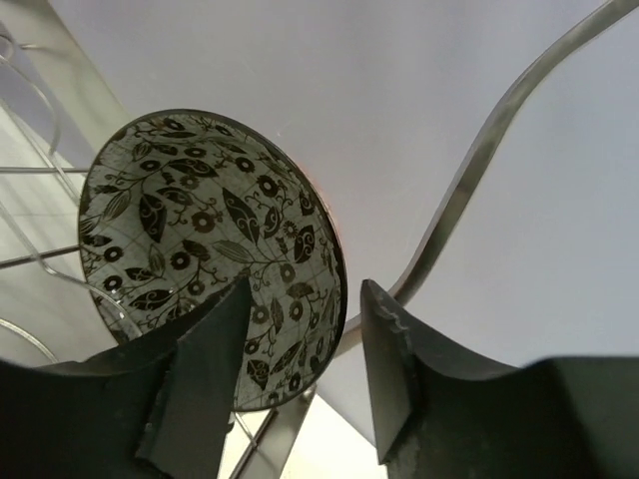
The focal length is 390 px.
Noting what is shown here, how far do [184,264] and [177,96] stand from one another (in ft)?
0.44

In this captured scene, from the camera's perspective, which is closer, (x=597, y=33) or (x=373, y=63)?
(x=597, y=33)

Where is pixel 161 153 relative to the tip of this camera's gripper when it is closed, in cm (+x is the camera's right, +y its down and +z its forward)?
(-5.6, -5.3, 0.5)

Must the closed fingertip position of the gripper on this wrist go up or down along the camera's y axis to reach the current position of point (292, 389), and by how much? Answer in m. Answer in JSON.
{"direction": "down", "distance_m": 0.038}

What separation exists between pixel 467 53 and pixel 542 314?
8.63 inches

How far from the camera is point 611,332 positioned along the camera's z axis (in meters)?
0.34

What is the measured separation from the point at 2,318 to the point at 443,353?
17.5 cm

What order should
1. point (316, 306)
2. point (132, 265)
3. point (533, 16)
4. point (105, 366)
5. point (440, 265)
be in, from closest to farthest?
point (105, 366)
point (316, 306)
point (132, 265)
point (533, 16)
point (440, 265)

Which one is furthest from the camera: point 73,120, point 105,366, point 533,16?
point 533,16

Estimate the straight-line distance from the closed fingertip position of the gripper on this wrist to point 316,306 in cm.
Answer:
0.9

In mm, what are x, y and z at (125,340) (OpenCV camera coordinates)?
(-84, 41, 168)

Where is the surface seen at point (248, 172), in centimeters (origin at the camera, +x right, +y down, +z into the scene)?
(-2.9, -3.0, 15.9)

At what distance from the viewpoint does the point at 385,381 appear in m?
0.10

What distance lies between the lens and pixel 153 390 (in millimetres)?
67

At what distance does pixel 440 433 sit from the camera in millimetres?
59

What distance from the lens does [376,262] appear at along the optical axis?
1.010 feet

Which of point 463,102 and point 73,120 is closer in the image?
point 73,120

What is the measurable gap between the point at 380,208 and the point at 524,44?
0.14 meters

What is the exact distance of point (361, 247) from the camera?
30.4cm

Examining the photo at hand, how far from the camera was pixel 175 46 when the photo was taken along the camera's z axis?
24.7 cm

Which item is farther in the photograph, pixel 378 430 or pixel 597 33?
pixel 597 33

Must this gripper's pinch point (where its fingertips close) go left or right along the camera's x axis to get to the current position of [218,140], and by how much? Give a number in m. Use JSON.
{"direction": "left", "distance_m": 0.032}

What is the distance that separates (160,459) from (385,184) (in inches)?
9.53

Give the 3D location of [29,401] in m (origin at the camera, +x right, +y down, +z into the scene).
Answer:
(-0.032, 0.017, 0.043)

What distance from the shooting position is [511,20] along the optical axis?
0.795 ft

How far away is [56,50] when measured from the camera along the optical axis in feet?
0.71

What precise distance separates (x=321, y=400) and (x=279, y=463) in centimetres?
20.6
